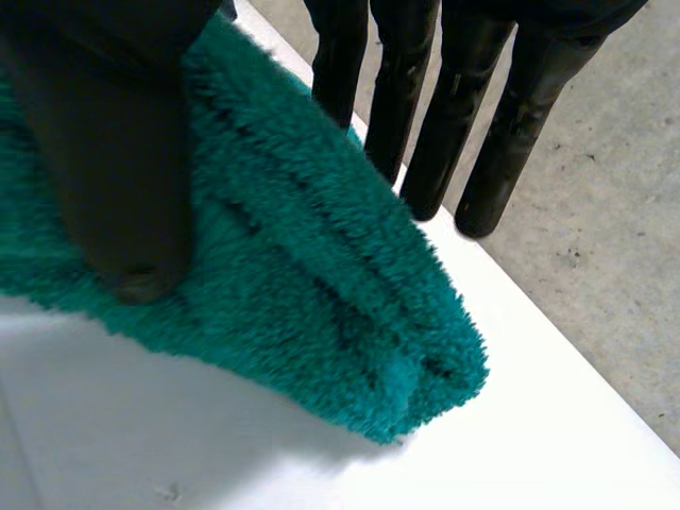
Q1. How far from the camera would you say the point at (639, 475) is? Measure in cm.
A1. 30.5 cm

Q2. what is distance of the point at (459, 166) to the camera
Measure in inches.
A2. 22.8 in

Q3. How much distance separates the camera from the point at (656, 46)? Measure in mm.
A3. 460 mm

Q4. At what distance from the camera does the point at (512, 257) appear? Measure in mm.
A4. 541 mm

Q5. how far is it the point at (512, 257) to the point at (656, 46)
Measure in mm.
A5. 279 mm

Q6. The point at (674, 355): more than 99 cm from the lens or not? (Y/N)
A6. N

